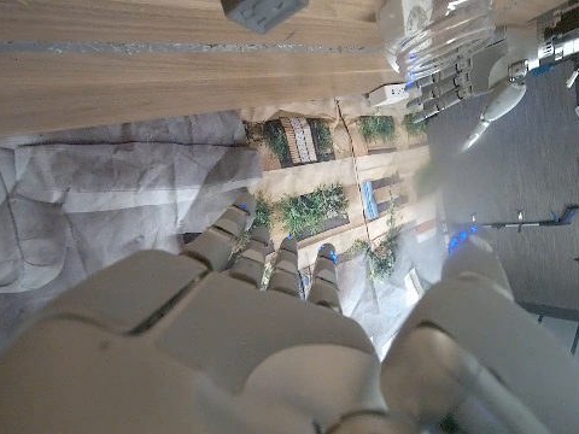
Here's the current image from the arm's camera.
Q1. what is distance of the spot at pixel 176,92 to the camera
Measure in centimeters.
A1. It's roughly 48.3 cm from the lens.

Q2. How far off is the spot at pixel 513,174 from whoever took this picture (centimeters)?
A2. Somewhere near 172.3 cm.

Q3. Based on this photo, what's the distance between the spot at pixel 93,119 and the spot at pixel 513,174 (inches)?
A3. They're about 88.0 in apart.

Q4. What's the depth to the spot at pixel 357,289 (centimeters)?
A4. It's roughly 83.4 cm from the lens.

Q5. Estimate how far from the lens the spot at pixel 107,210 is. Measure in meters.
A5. It's 0.523 m away.

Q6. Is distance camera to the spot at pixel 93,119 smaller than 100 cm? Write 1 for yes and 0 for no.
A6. 1

